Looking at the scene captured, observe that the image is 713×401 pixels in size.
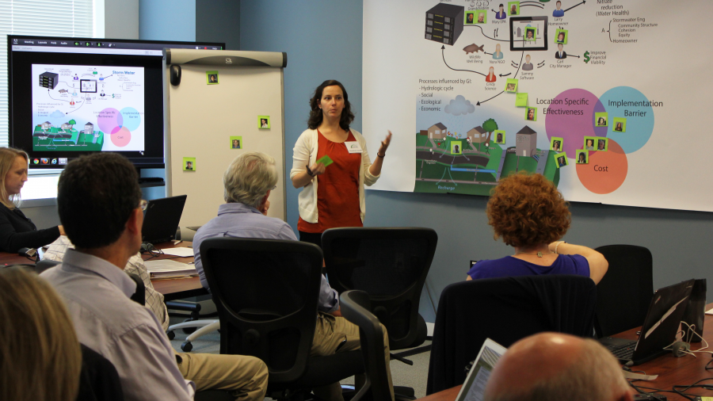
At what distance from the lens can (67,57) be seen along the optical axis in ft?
13.4

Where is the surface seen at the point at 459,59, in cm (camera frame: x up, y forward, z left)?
(95, 372, -70)

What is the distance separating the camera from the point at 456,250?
3879 mm

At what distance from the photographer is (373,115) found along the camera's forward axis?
416cm

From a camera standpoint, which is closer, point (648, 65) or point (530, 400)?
point (530, 400)

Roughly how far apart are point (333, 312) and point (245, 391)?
507 millimetres

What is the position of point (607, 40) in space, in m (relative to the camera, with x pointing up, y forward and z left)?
(0.92, 3.19, -1.45)

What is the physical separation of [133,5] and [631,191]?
4300 millimetres

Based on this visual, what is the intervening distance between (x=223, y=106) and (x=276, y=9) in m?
1.17

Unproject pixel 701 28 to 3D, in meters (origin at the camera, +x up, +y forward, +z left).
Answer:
(0.91, 2.90, -1.81)

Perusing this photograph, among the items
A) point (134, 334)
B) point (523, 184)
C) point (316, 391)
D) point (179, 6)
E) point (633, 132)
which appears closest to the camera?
point (134, 334)

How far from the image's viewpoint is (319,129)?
376 cm

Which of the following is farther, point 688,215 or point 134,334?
point 688,215

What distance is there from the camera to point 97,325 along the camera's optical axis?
1.08 metres

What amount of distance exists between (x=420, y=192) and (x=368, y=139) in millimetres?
588

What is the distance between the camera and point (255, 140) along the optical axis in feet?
13.4

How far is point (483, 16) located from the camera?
3602mm

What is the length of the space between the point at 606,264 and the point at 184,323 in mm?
2982

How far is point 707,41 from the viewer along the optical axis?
289 cm

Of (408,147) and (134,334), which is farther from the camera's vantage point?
(408,147)

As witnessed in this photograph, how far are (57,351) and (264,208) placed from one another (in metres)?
1.63

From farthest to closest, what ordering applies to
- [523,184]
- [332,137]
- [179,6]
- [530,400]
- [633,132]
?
[179,6] → [332,137] → [633,132] → [523,184] → [530,400]

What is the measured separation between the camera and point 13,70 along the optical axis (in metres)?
3.97
